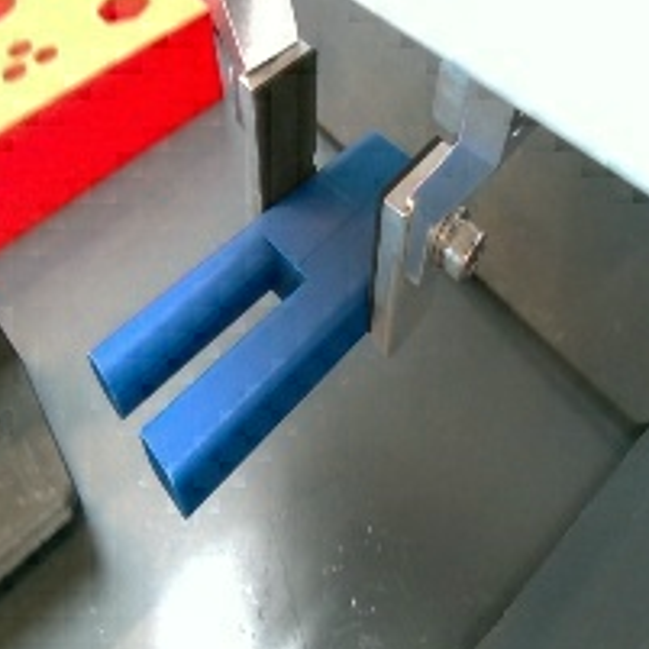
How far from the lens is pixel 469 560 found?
0.669ft

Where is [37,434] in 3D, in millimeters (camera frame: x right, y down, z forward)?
(-135, 39, 231)

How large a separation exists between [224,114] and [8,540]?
243 millimetres

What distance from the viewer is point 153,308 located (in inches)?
5.05

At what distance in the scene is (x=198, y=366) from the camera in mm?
256

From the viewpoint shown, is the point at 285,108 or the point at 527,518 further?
the point at 527,518

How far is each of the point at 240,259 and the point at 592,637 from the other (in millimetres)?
143

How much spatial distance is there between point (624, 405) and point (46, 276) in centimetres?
30.6

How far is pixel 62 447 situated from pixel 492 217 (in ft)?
0.752

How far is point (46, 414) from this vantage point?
0.803 ft

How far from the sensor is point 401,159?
0.155m

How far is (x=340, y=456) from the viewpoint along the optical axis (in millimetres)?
229

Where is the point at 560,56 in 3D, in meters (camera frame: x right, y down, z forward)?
(0.029, -0.025, 0.063)

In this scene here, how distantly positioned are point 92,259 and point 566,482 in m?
0.267

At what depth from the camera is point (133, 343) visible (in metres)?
0.123

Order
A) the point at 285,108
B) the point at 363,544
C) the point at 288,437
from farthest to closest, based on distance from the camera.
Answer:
the point at 288,437 > the point at 363,544 > the point at 285,108

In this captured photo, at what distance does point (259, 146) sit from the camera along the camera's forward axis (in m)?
0.135

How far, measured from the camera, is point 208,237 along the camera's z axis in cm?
30.0

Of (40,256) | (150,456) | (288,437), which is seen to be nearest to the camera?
(150,456)

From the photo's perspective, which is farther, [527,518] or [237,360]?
[527,518]

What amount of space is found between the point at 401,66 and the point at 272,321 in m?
0.214

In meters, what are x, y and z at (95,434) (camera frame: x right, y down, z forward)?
(-0.111, 0.040, 0.239)

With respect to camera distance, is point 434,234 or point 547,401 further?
point 547,401
